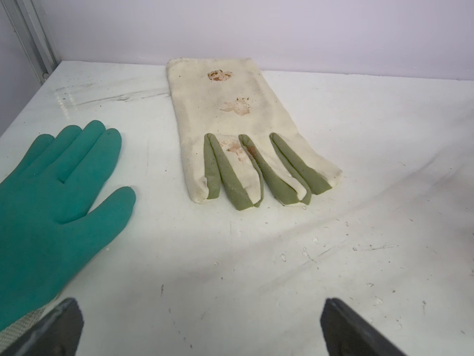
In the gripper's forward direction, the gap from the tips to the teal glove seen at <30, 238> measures 7.8 centimeters.
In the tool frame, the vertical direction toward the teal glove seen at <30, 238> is down.
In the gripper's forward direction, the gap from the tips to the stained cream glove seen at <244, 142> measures 18.6 centimeters.
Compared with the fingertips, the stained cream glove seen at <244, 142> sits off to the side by 4.1 centimeters to the right.
